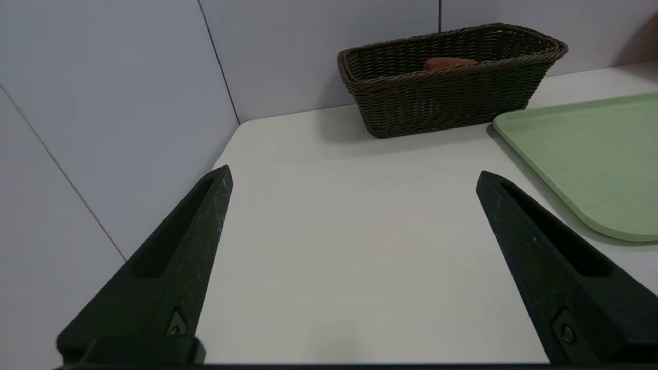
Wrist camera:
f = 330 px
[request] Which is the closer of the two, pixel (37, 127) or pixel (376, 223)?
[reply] pixel (37, 127)
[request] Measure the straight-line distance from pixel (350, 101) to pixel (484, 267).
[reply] 17.9 inches
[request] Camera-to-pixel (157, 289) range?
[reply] 2.8 inches
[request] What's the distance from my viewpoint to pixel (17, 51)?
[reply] 9.7 inches
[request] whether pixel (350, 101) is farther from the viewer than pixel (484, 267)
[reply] yes
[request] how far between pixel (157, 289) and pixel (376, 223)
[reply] 11.6 inches
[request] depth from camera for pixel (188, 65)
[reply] 19.7 inches
